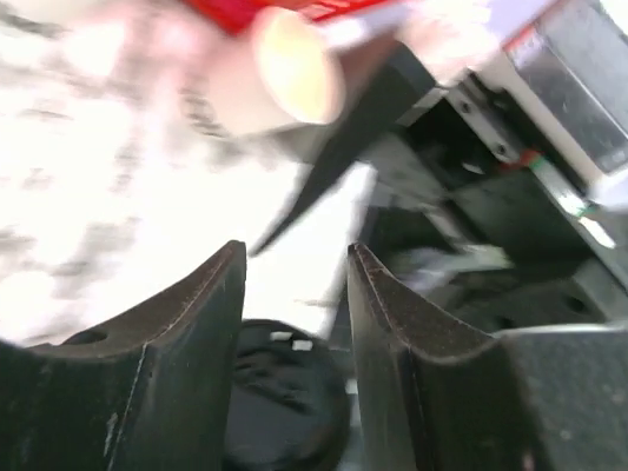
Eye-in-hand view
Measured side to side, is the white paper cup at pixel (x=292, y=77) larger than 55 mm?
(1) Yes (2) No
1
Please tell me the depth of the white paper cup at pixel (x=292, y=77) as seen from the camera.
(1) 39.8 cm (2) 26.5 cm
1
